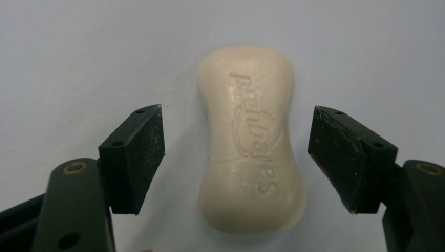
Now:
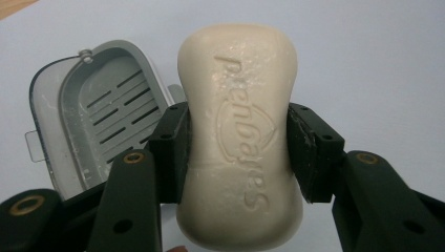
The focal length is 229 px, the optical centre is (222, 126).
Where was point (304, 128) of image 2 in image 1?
on the gripper
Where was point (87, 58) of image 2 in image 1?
out of view
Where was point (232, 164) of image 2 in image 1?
moved
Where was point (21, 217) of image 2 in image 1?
on the gripper
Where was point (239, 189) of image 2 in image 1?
moved
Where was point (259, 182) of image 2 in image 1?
moved
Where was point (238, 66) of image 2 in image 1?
moved
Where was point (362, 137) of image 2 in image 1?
[114, 69]
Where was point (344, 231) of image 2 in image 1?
on the gripper
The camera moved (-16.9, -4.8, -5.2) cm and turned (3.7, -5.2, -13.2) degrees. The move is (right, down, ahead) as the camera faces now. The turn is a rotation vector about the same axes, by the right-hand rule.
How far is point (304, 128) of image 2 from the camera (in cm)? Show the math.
Same point in image 1: it moves with the camera, so can't triangulate
Depth by eye ≈ 8.0 cm
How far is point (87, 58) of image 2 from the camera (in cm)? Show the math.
Same point in image 1: out of view, so can't triangulate
Depth by eye ≈ 16.3 cm
